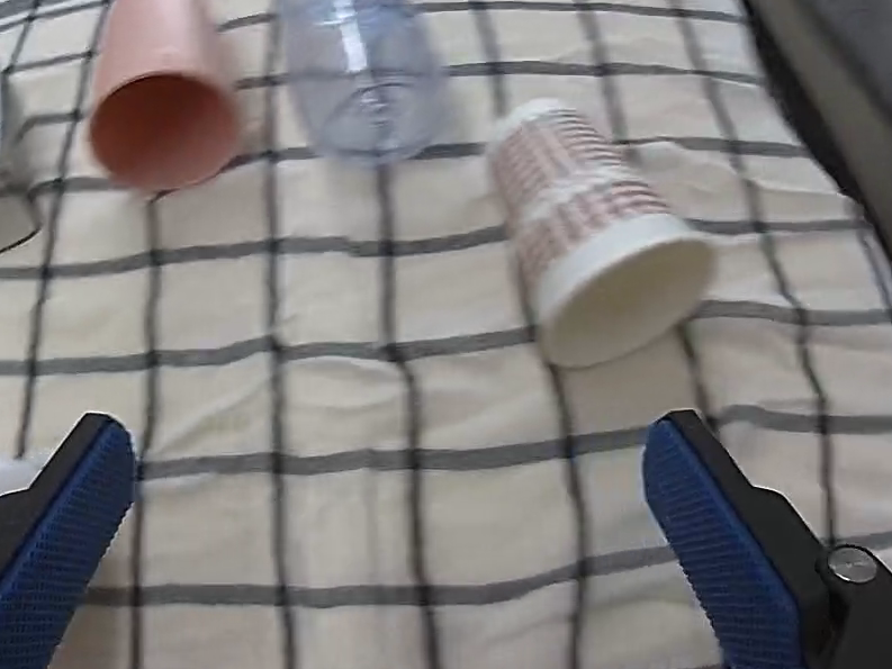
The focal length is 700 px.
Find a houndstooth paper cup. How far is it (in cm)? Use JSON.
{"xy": [612, 267], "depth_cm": 22.0}
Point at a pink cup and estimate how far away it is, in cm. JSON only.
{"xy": [162, 59], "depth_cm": 28.6}
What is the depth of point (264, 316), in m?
0.29
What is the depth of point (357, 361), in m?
0.28
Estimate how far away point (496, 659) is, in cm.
21.0
